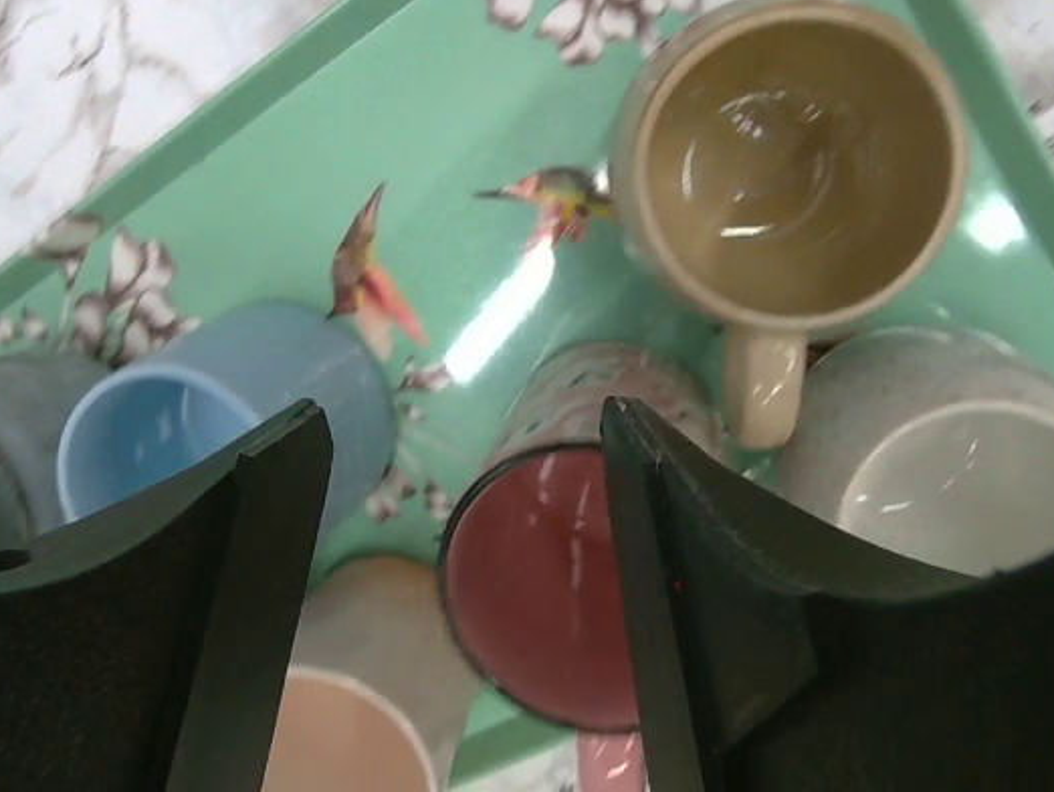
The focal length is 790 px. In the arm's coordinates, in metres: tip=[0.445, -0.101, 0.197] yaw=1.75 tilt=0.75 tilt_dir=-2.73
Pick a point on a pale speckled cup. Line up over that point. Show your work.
Pale speckled cup: at (1008, 498)
Spot straight below the gripper: (571, 301)
Offset right in the picture ≈ 0.149 m
Offset up in the picture ≈ -0.057 m
Picture right, in the arm's axes = (cos(yaw), sin(yaw)) = (cos(1.75), sin(1.75)) = (-0.178, 0.984)
Picture up, in the arm's axes = (-sin(yaw), cos(yaw)) = (-0.984, -0.178)
Move = offset right · picture right + offset up · picture up = 0.149 · (-0.178, 0.984) + (-0.057) · (-0.984, -0.178) = (0.030, 0.157) m
New position = tip + move = (0.445, -0.101) + (0.030, 0.157) = (0.475, 0.056) m
Length of the move = √(0.030² + 0.157²) = 0.160 m
Lined up already (within 0.02 m)? 0.160 ≥ 0.02, so no
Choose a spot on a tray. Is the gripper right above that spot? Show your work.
Tray: at (475, 69)
Spot straight below the gripper: (571, 301)
Offset right in the picture ≈ -0.037 m
Offset up in the picture ≈ 0.090 m
Picture right, in the arm's axes = (cos(yaw), sin(yaw)) = (cos(1.75), sin(1.75)) = (-0.178, 0.984)
Picture up, in the arm's axes = (-sin(yaw), cos(yaw)) = (-0.984, -0.178)
Move = offset right · picture right + offset up · picture up = -0.037 · (-0.178, 0.984) + 0.090 · (-0.984, -0.178) = (-0.082, -0.052) m
New position = tip + move = (0.445, -0.101) + (-0.082, -0.052) = (0.363, -0.153) m
Length of the move = √((-0.082)² + (-0.052)²) = 0.097 m
Lined up (within 0.02 m)? 0.097 ≥ 0.02, so no
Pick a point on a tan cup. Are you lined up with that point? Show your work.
Tan cup: at (788, 154)
Spot straight below the gripper: (571, 301)
Offset right in the picture ≈ 0.079 m
Offset up in the picture ≈ 0.056 m
Picture right, in the arm's axes = (cos(yaw), sin(yaw)) = (cos(1.75), sin(1.75)) = (-0.178, 0.984)
Picture up, in the arm's axes = (-sin(yaw), cos(yaw)) = (-0.984, -0.178)
Move = offset right · picture right + offset up · picture up = 0.079 · (-0.178, 0.984) + 0.056 · (-0.984, -0.178) = (-0.069, 0.068) m
New position = tip + move = (0.445, -0.101) + (-0.069, 0.068) = (0.376, -0.033) m
Length of the move = √((-0.069)² + 0.068²) = 0.097 m
Lined up (within 0.02 m)? 0.097 ≥ 0.02, so no
